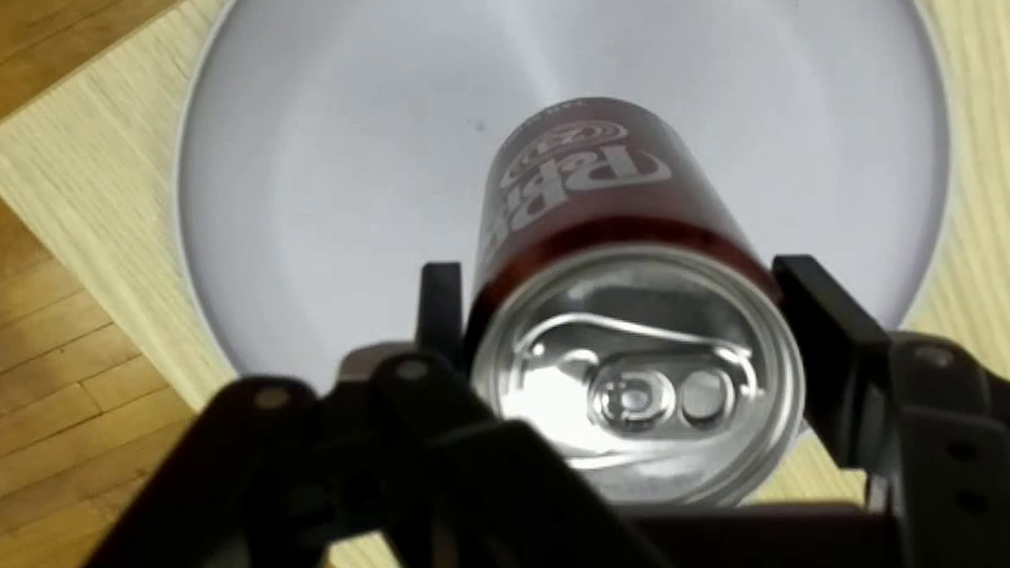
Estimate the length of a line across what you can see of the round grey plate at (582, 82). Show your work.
True size ≈ 24.1 cm
Endpoints: (185, 128), (931, 43)
Apparent size = √((931 - 185)² + (128 - 43)²) = 751 px
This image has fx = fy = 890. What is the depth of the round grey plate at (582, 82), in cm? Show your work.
Depth = focal length · true size / apparent size = 890 · 24.1 / 751 = 28.6 cm
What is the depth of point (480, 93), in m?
0.30
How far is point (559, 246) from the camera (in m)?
0.14
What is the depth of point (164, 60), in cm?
29.8
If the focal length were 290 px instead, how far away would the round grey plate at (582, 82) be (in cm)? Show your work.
Depth = focal length · true size / apparent size = 290 · 24.1 / 751 = 9.3 cm
